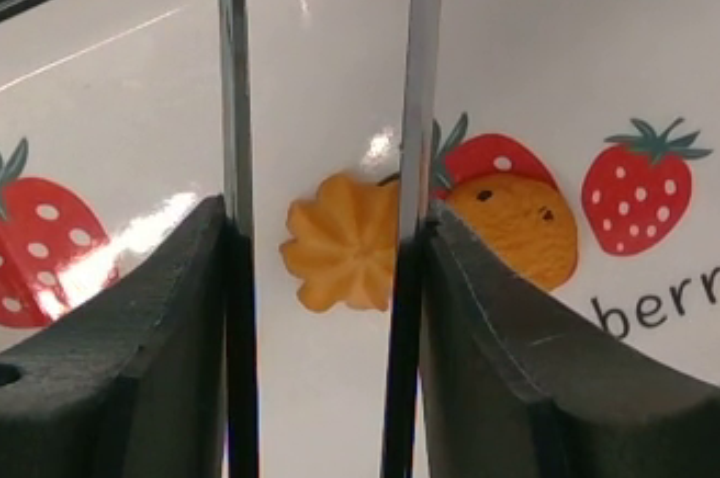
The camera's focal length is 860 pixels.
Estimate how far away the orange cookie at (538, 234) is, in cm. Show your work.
True size ≈ 3.9 cm
Edges: (482, 178), (574, 269)
Size in the image = √((574 - 482)² + (269 - 178)²) = 129 px
Depth = focal length × true size / size in the image = 860 × 3.9 / 129 = 26.0 cm
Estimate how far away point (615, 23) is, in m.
0.24
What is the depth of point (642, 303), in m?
0.26
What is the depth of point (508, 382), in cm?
7.3
